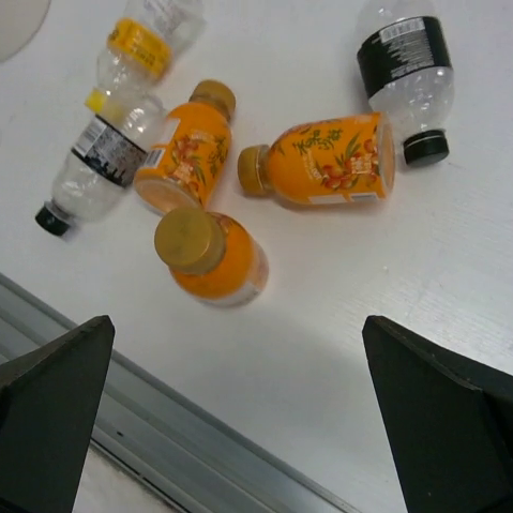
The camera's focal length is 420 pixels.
1. Out of the black label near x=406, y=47 and the orange bottle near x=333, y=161, which is closer to where the gripper's fingertips are?
The orange bottle
2. In this image, should the gripper shift left or right to widen the gap between itself and the black cap near x=425, y=149?
Left
3. Which direction in the image, down or up, should the black cap near x=425, y=149 be moved toward the black label?
Up
